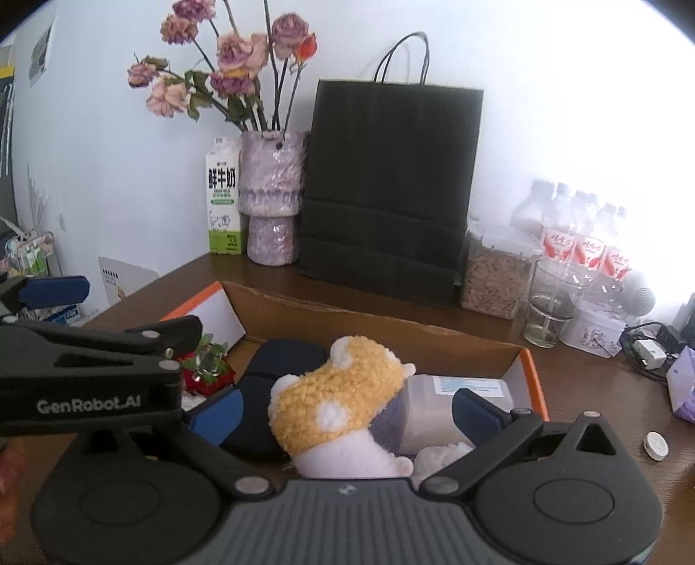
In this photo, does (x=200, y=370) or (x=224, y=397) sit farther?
(x=200, y=370)

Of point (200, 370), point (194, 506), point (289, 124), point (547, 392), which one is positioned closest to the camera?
point (194, 506)

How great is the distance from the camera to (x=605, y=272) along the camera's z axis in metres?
0.414

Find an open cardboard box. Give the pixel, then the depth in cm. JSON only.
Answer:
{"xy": [278, 304], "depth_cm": 33.7}

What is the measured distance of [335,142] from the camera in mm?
439

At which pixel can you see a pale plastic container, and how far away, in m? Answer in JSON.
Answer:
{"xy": [439, 404], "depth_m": 0.219}

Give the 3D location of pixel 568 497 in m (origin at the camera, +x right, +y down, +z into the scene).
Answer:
(0.043, 0.036, 0.044)

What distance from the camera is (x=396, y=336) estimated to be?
0.309 meters

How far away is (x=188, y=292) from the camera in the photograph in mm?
474

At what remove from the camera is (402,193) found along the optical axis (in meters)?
0.437

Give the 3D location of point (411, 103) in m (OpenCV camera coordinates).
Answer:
(0.088, -0.295, 0.378)

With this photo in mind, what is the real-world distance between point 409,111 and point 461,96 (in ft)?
0.260

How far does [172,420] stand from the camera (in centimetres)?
8.5

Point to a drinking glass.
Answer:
(550, 304)

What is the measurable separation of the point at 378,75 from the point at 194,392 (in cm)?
55.2

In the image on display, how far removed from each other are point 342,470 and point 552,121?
0.573 meters

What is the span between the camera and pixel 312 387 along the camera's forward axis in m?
0.204

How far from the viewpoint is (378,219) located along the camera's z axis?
46.7 cm

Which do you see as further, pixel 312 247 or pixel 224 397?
pixel 312 247

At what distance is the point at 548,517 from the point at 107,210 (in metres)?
1.274
